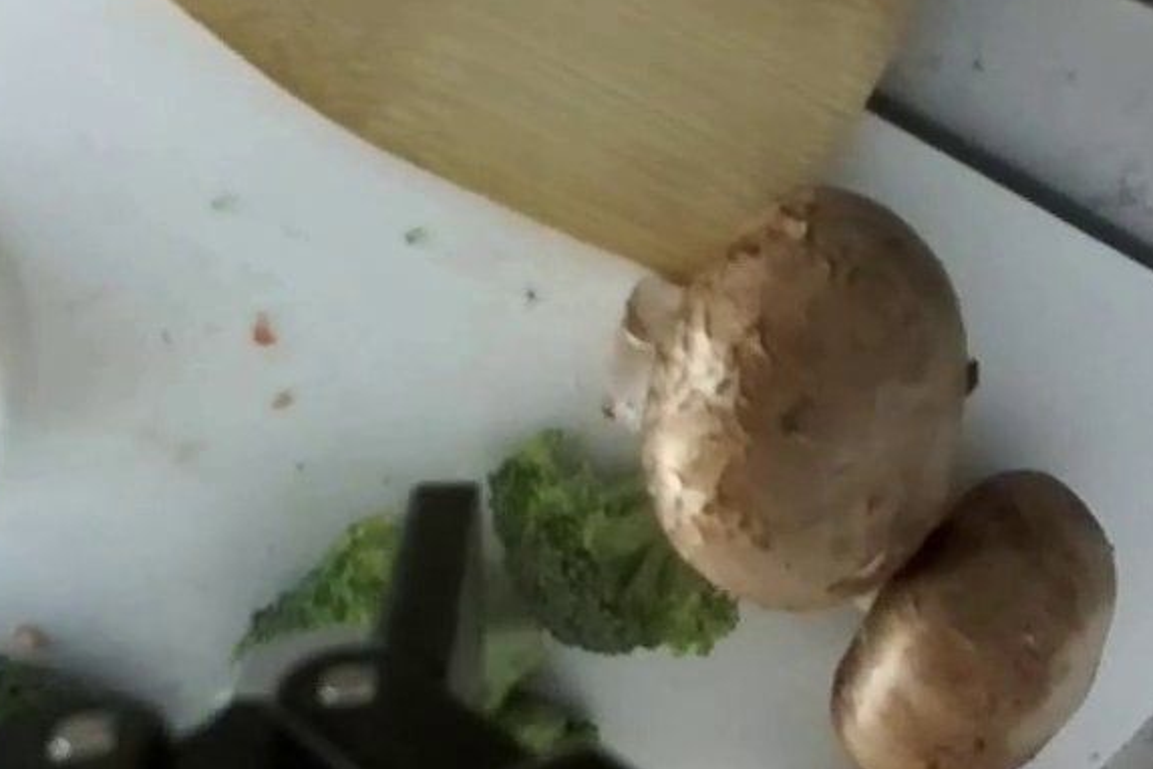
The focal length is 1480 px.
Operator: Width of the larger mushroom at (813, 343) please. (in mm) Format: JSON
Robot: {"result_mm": 44}
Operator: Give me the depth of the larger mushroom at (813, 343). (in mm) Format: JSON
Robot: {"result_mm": 187}
